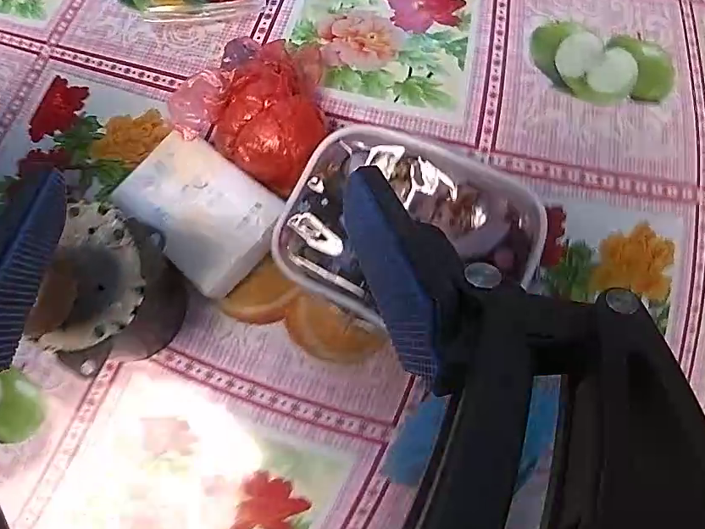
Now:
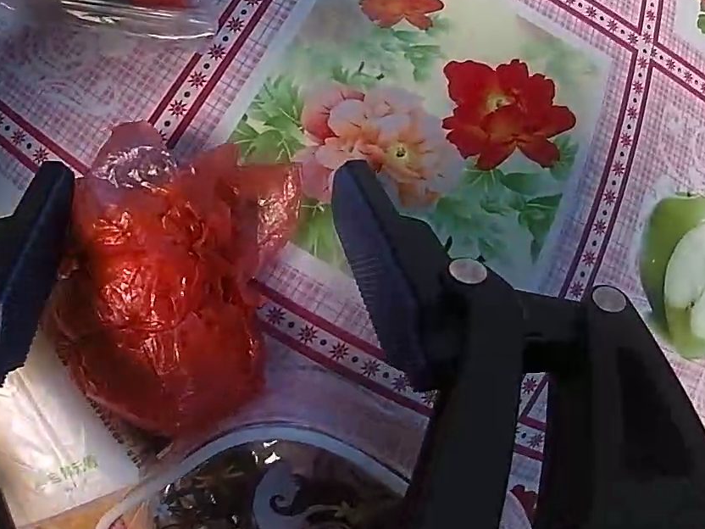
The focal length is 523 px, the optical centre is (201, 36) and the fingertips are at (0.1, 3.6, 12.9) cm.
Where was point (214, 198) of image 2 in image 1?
[286, 58]
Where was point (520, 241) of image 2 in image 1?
[450, 61]
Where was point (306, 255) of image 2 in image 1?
[337, 91]
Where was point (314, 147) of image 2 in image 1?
[328, 44]
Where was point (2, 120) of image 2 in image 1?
[160, 78]
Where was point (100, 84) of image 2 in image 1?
[211, 45]
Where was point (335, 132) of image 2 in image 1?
[336, 35]
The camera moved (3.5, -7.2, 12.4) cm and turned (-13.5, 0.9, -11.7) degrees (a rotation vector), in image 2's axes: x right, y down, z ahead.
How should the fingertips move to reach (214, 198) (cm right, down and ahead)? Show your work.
Same point in image 1: (286, 58)
Lens distortion: small
With the camera's turn undone = (286, 58) rotated by (13.5, -0.9, 11.7) degrees = (285, -49)
Disparity in y = -49 - 198 = -247 px
Pixels from centre = -49 - 36 = -85 px
Depth = (focal length * move down - pixels from centre * move ahead) / disparity = (523 * (-7.2) - (-85) * 12.4) / (-247) = (-3765.6 - (-1054)) / (-247) = -2711.6 / (-247) = 11.0 cm
Right of the camera = (x - centre x) * depth / focal length = (214 - 201) * 11.0 / 523 = 0.3 cm
Down from the camera = (y - centre y) * depth / focal length = (198 - 36) * 11.0 / 523 = 3.4 cm
Offset = (right, down, depth) - fingertips = (0.3, 3.4, 11.0) - (0.1, 3.6, 12.9) = (0.2, -0.2, -1.9) cm
Would closing now pinch that exact spot? yes
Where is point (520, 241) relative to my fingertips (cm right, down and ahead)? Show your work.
Same point in image 1: (450, 61)
Lens distortion: too large to triangulate
Depth by eye ~ 11.0 cm
Right of the camera ~ 8.3 cm
Down from the camera ~ 5.3 cm
Offset = (right, down, depth) - fingertips = (8.3, 5.3, 11.0) - (0.1, 3.6, 12.9) = (8.2, 1.7, -1.9) cm
Would closing now pinch that exact spot? no
